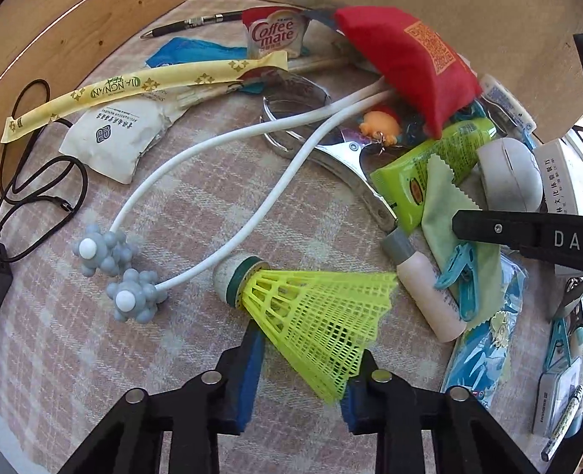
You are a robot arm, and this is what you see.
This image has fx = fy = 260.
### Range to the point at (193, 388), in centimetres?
6.6

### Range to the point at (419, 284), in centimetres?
12.3

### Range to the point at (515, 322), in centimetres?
12.6

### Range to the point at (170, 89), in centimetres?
14.8

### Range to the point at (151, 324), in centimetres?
11.8

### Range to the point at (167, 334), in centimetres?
11.8

